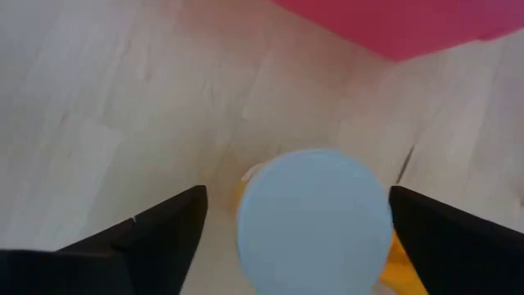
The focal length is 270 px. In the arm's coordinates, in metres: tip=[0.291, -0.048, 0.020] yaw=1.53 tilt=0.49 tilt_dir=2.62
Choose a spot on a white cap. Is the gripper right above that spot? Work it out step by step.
White cap: pixel (315, 221)
Spot straight below the gripper: (288, 196)
Error right in the picture ≈ -0.007 m (as if seen from straight overhead; perspective puts the point's pixel right of the landing spot)
Error up in the picture ≈ -0.002 m
Picture right, in the arm's axes = (cos(yaw), sin(yaw)) = (cos(1.53), sin(1.53)) = (0.041, 0.999)
Picture up, in the arm's axes = (-sin(yaw), cos(yaw)) = (-0.999, 0.041)
Move = error right × picture right + error up × picture up = -0.007 × (0.041, 0.999) + (-0.002) × (-0.999, 0.041) = (0.002, -0.007) m
Goal = tip + move = (0.291, -0.048) + (0.002, -0.007) = (0.293, -0.055) m
Length of the move = √(0.002² + (-0.007)²) = 0.007 m
Lined up (within 0.02 m)? 0.007 < 0.02, so yes
